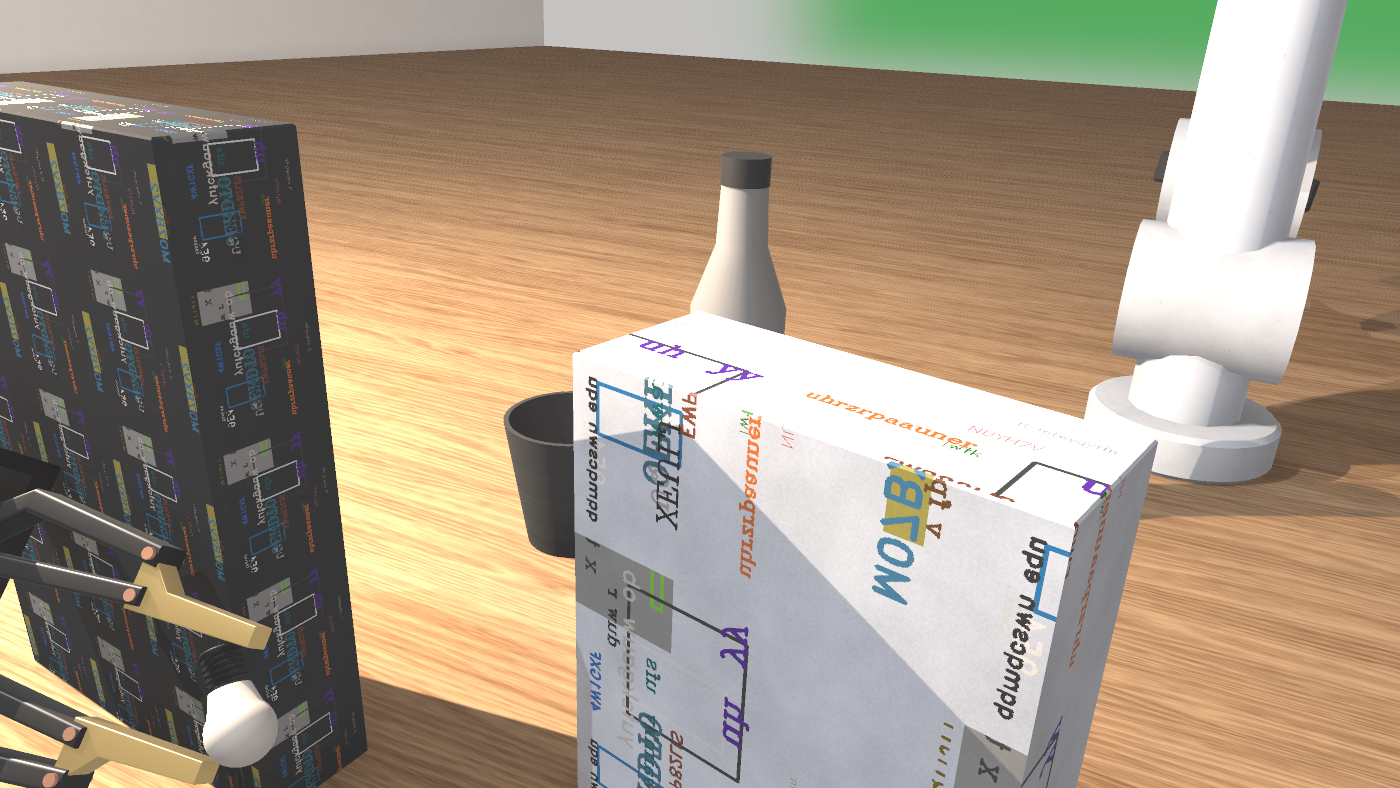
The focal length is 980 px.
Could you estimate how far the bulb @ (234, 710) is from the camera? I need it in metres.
0.321 m.
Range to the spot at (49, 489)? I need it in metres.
0.397 m.
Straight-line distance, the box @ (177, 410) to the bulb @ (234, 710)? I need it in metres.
0.103 m.
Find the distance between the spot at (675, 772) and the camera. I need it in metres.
0.364 m.
